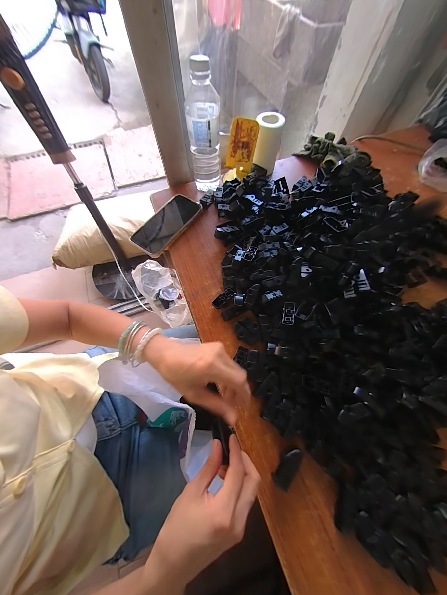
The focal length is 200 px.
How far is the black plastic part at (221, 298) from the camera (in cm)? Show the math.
Endpoints: (213, 307), (232, 290)
True size: about 4.6 cm
Size in pixels = sqrt((232 - 213)^2 + (307 - 290)^2) = 25 px
Depth = focal length * true size / size in pixels = 200 * 4.6 / 25 = 36.8 cm
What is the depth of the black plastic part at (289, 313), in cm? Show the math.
Endpoints: (290, 302), (287, 325)
True size: about 3.9 cm
Size in pixels = sqrt((290 - 287)^2 + (325 - 302)^2) = 23 px
Depth = focal length * true size / size in pixels = 200 * 3.9 / 23 = 33.9 cm
